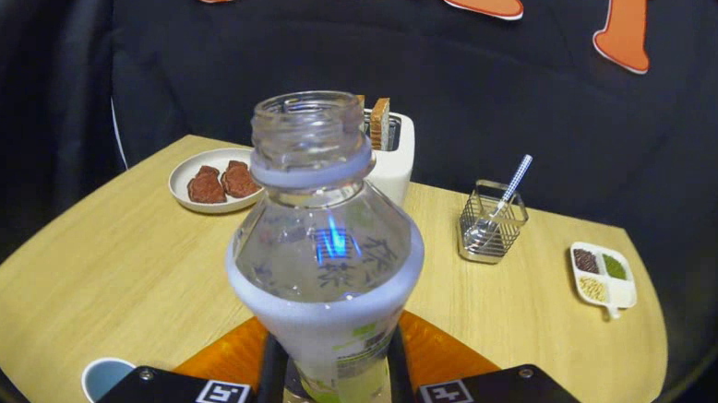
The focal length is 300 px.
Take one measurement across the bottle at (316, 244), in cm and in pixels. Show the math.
Real size ≈ 5.8 cm
Opposite edges: (237, 229), (422, 265)
Size in pixels = √((422 − 237)² + (265 − 229)²) = 188 px
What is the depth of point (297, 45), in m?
0.56
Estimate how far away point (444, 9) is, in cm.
41.9
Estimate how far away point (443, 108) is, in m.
0.53
